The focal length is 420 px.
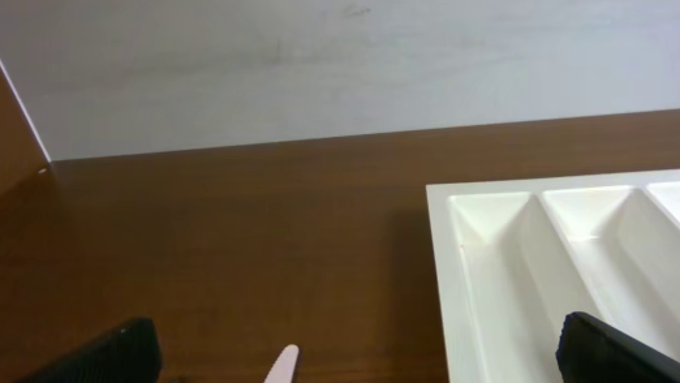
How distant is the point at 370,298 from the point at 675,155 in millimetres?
394

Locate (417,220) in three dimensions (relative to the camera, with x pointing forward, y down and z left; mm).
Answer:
(418, 29, -77)

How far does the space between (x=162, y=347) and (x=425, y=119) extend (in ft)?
1.44

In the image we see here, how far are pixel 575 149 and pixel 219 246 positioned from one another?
42.4 centimetres

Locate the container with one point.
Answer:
(465, 278)

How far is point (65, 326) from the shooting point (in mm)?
360

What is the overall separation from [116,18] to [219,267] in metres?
0.39

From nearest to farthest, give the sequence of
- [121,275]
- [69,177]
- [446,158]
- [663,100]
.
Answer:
[121,275] < [446,158] < [663,100] < [69,177]

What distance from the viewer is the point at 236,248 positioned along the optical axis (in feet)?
1.38

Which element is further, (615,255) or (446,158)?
(446,158)

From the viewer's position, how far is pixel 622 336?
7.6cm

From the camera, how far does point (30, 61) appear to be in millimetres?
608

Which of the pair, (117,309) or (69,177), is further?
(69,177)

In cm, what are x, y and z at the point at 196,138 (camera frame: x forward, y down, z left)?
(64.4, -7.9, 21.5)

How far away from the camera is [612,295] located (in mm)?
302

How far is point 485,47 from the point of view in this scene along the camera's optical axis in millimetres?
547

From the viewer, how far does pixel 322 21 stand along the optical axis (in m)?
0.55

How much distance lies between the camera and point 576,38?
1.739 feet
